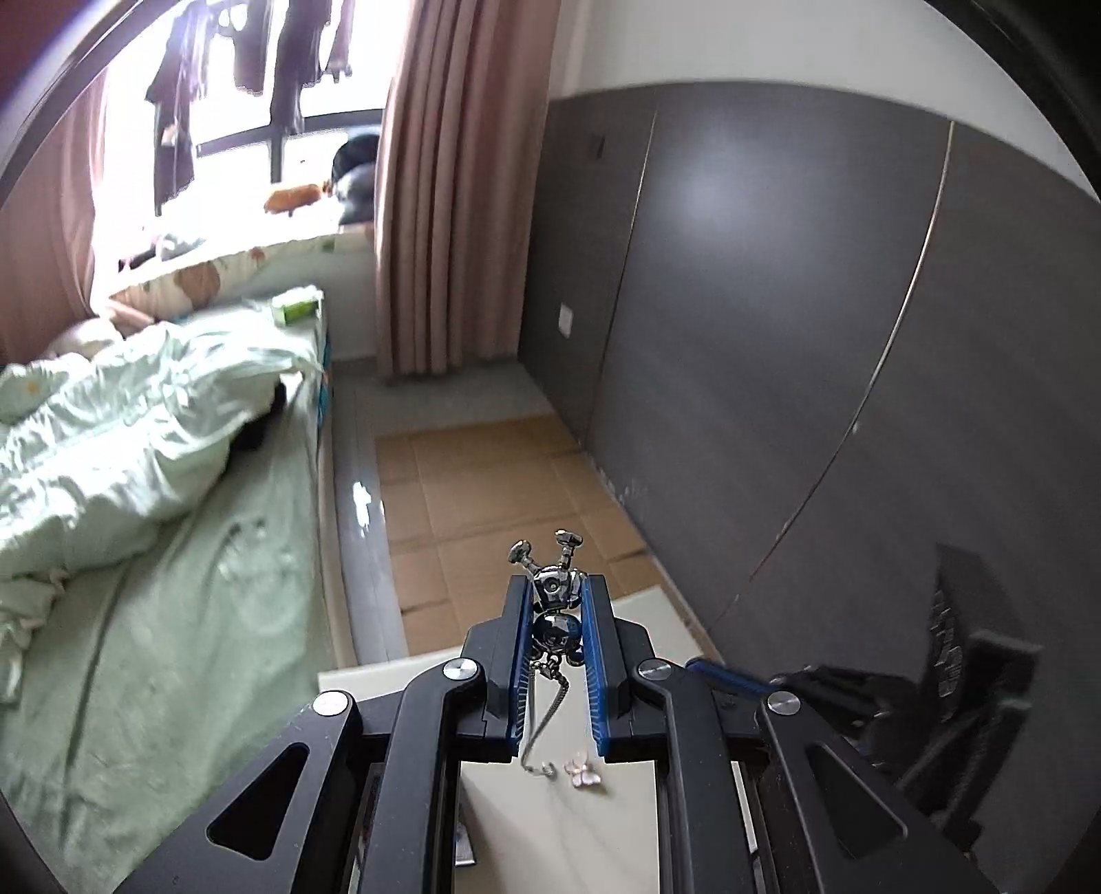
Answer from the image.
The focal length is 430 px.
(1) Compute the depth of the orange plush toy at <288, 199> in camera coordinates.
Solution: That's 143.7 centimeters.
